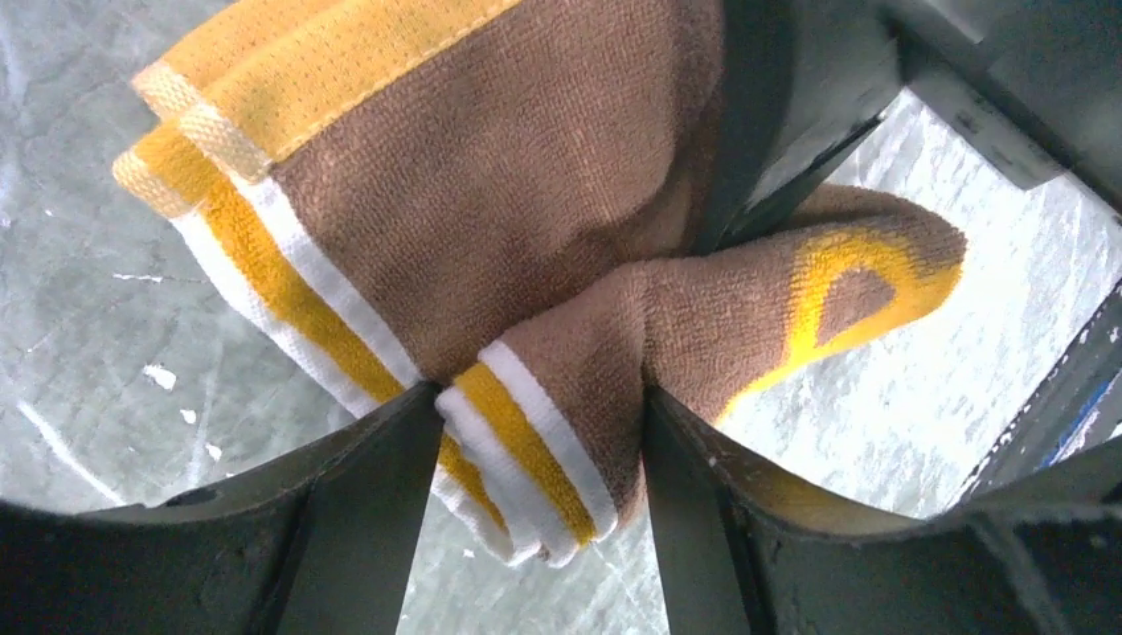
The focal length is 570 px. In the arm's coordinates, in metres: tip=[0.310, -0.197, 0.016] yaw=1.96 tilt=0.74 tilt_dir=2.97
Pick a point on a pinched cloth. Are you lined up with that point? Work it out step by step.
Pinched cloth: at (422, 164)
Spot straight below the gripper: (536, 388)
Error right in the picture ≈ -0.028 m
Error up in the picture ≈ 0.057 m
Picture right, in the arm's axes = (cos(yaw), sin(yaw)) = (cos(1.96), sin(1.96)) = (-0.379, 0.925)
Picture up, in the arm's axes = (-sin(yaw), cos(yaw)) = (-0.925, -0.379)
Move = error right · picture right + error up · picture up = -0.028 · (-0.379, 0.925) + 0.057 · (-0.925, -0.379) = (-0.042, -0.048) m
Goal = tip + move = (0.310, -0.197) + (-0.042, -0.048) = (0.268, -0.245) m
Length of the move = √((-0.042)² + (-0.048)²) = 0.064 m
Lined up (within 0.02 m)? 0.064 ≥ 0.02, so no
